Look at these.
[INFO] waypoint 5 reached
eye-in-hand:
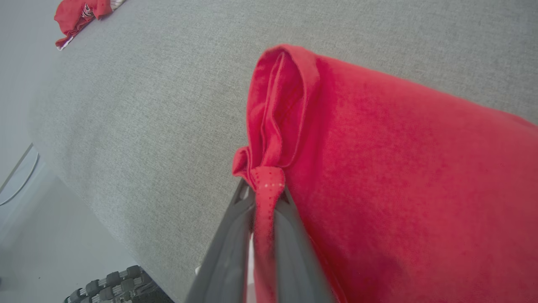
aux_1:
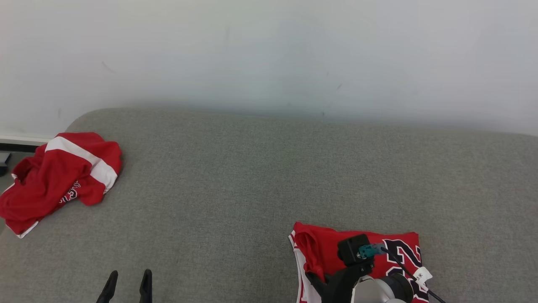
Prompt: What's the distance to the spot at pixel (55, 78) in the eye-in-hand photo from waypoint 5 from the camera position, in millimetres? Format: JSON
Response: {"answer_mm": 318}

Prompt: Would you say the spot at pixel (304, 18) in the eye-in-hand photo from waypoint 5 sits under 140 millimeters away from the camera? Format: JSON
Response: {"answer": false}

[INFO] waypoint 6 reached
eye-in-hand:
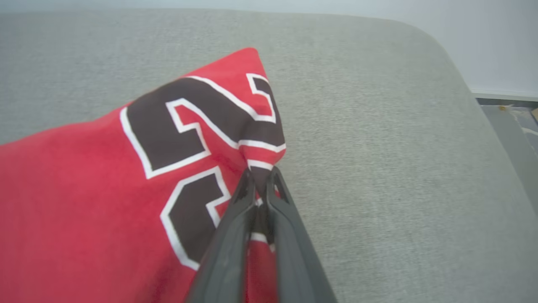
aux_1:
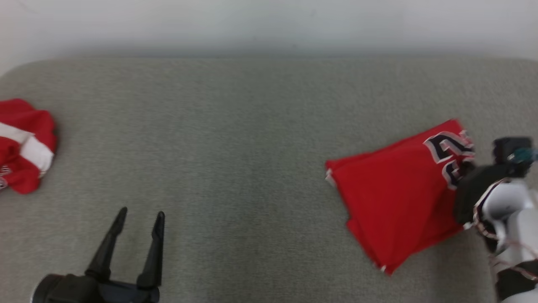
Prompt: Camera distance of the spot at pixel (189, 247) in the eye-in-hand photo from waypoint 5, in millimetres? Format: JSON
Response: {"answer_mm": 160}

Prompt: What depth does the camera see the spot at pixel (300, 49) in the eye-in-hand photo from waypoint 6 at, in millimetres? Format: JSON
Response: {"answer_mm": 226}

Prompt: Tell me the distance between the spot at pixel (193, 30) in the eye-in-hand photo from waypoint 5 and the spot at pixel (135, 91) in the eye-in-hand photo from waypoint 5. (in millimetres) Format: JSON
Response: {"answer_mm": 91}

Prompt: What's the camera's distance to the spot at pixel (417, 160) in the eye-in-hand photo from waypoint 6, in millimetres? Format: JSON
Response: {"answer_mm": 183}

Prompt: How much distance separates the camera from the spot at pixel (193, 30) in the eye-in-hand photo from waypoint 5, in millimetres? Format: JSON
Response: {"answer_mm": 221}

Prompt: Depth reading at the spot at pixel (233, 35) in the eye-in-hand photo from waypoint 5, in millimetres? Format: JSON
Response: {"answer_mm": 198}

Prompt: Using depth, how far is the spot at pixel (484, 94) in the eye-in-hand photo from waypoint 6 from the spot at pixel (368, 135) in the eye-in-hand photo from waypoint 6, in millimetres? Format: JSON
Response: {"answer_mm": 768}

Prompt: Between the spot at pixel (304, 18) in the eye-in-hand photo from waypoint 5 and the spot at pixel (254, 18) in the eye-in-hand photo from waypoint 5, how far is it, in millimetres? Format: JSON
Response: {"answer_mm": 52}

